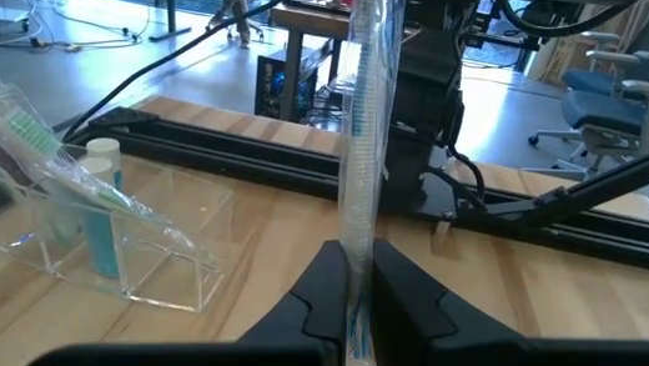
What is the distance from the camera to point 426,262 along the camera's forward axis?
1.255ft

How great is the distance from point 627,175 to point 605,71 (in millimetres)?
2838

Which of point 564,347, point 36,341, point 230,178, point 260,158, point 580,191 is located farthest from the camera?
point 260,158

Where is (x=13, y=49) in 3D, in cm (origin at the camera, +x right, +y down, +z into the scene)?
(-248.5, -106.6, 316.2)

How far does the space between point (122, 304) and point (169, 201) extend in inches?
5.29

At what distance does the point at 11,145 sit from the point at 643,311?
0.520 meters

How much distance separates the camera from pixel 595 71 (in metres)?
2.711

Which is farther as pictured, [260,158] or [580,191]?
[260,158]

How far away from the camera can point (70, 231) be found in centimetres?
29.3

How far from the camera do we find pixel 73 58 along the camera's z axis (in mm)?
3190

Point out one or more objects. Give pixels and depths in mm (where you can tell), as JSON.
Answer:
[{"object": "small blue tube", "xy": [102, 222], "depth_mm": 279}, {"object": "clear-wrapped shaft", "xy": [365, 140]}]

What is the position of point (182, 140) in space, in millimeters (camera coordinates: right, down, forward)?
(-179, -54, 509)

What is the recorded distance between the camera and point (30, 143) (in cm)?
25.3

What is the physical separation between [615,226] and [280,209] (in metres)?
0.378

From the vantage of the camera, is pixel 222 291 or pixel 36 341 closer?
pixel 36 341

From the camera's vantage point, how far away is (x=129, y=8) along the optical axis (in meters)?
4.356

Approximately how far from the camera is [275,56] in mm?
2247

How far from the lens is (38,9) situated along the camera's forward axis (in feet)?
12.757
